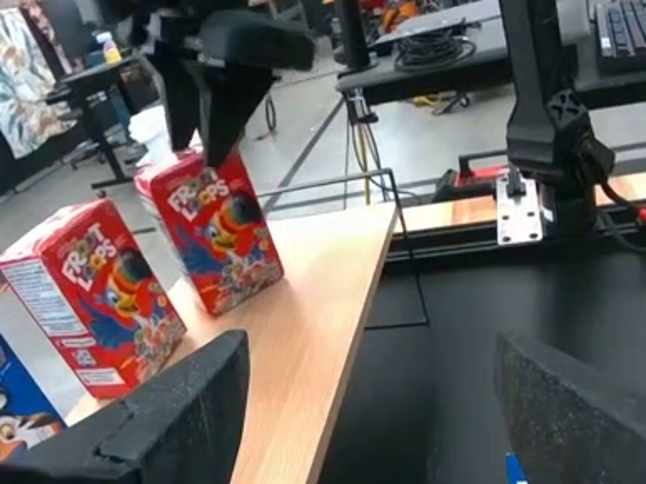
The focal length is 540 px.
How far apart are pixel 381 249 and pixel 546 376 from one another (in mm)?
361

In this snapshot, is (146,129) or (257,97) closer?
(257,97)

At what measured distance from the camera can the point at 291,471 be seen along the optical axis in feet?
0.891

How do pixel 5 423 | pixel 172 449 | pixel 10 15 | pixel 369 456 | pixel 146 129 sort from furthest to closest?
pixel 10 15, pixel 146 129, pixel 369 456, pixel 5 423, pixel 172 449

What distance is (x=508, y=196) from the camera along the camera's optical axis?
28.43 inches

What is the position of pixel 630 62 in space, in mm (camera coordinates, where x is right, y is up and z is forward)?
(495, 289, 872)

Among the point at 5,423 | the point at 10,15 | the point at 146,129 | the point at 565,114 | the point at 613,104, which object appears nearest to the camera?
the point at 5,423

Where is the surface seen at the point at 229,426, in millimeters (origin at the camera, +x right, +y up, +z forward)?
(-15, -30, 88)

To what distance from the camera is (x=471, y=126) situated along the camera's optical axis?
10.914 feet

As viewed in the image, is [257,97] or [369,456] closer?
[257,97]

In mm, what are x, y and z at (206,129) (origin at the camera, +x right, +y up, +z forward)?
(-79, 76, 366)

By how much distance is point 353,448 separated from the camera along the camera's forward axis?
45.9cm

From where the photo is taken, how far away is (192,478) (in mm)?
71

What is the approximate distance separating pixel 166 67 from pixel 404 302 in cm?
36.1

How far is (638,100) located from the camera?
0.889 m

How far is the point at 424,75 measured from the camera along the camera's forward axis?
986 millimetres

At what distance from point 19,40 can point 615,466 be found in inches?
225.99

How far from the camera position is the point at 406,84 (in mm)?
1013

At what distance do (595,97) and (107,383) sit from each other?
2.883 feet

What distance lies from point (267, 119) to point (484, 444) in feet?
14.508

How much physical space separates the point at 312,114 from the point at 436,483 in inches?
170.91

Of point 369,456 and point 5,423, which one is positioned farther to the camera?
point 369,456

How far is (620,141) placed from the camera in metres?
2.699
